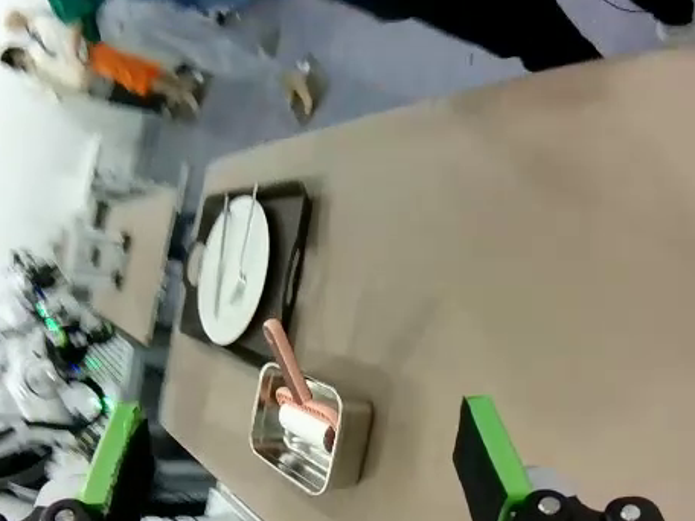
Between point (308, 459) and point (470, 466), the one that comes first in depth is point (470, 466).
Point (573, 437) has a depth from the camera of 418 mm.
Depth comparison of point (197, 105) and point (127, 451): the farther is point (197, 105).
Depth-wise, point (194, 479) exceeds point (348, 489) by 1707 mm.
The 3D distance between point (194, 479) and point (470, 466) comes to 2504 mm.
